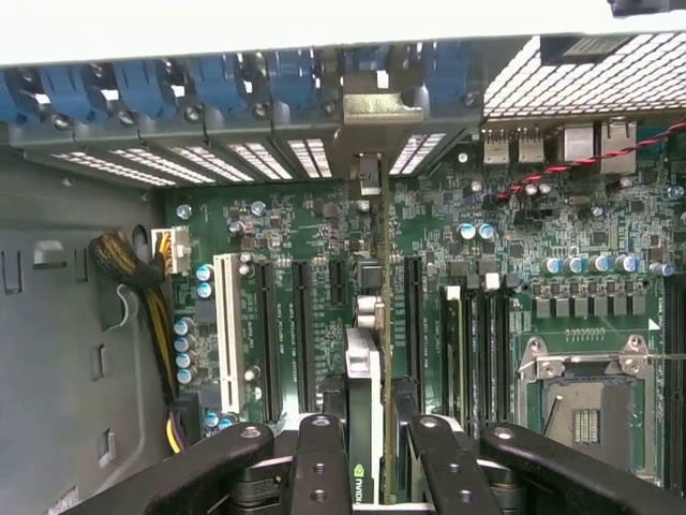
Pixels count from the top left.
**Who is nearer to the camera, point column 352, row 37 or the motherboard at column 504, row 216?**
point column 352, row 37

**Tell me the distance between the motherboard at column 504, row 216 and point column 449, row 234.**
about 3.2 cm

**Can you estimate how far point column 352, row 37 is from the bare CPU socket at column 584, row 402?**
about 23.5 cm

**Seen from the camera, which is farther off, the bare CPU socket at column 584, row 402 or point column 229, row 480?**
the bare CPU socket at column 584, row 402

